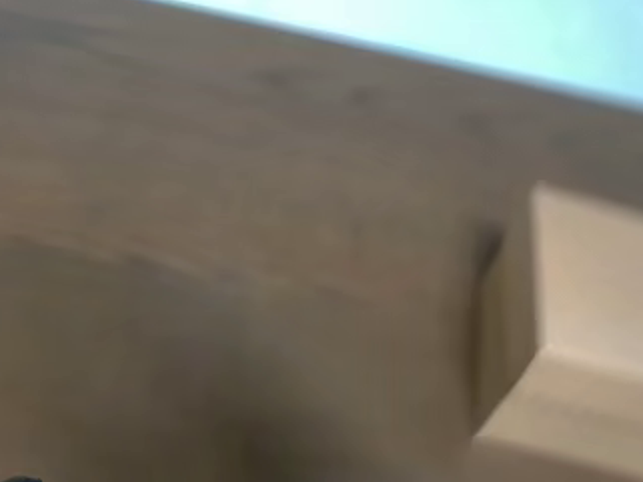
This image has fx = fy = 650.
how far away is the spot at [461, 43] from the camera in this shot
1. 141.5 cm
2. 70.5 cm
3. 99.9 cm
2.

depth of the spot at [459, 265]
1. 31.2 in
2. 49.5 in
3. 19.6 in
3.

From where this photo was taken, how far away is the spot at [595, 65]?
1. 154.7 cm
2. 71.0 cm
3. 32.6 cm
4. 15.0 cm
2.

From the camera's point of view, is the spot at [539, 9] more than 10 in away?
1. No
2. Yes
2.

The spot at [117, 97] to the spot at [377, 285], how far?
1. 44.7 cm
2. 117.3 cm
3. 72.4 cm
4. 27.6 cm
4.

